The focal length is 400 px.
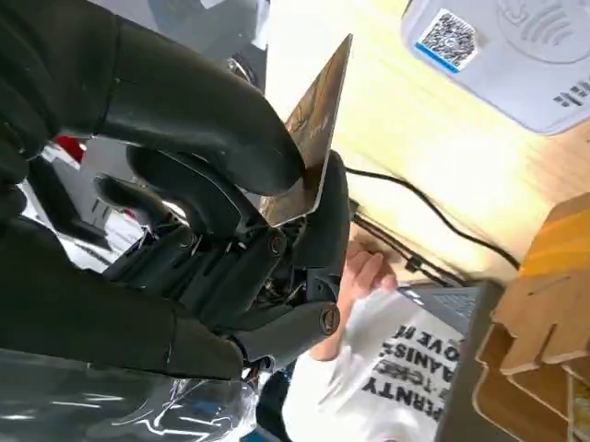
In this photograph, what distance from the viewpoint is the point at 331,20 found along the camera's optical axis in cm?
24.8

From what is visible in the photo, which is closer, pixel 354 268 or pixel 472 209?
pixel 472 209

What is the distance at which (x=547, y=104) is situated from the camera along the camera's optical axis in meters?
0.161

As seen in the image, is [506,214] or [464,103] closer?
[464,103]

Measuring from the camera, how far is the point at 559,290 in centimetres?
19.4

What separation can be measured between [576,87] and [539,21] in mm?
31

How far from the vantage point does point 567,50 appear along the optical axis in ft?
0.449

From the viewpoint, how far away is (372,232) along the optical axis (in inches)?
20.05

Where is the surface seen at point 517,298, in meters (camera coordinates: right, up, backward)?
(0.126, -0.044, -0.222)

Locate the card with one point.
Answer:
(316, 138)

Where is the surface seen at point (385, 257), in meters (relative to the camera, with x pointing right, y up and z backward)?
(0.127, -0.051, -0.556)

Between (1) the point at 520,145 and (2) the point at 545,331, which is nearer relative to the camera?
(2) the point at 545,331

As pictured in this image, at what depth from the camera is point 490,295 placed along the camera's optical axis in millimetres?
413

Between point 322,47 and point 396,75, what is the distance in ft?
0.191

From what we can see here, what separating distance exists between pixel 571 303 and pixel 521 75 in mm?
106

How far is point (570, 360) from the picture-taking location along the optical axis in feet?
0.545

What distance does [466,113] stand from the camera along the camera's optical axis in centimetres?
24.3

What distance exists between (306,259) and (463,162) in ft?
0.659
